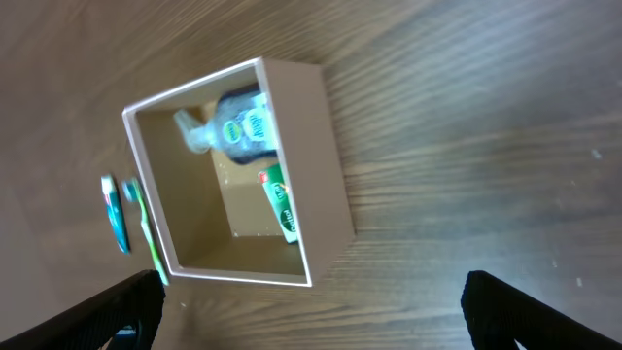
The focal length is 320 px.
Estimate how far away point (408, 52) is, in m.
0.279
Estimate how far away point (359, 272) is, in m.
0.355
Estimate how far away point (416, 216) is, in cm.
30.9
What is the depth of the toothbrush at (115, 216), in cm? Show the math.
Actual size ≈ 14.9 cm
Endpoints: (106, 175), (124, 253)
Size in pixels = √((124 - 106)² + (253 - 175)²) = 80 px
Distance from the camera = focal length × actual size / size in pixels = 320 × 14.9 / 80 = 59.6 cm
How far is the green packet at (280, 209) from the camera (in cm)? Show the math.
Actual size ≈ 8.6 cm
Endpoints: (268, 169), (291, 242)
Size in pixels = √((291 - 268)² + (242 - 169)²) = 77 px
Distance from the camera = focal length × actual size / size in pixels = 320 × 8.6 / 77 = 35.7 cm
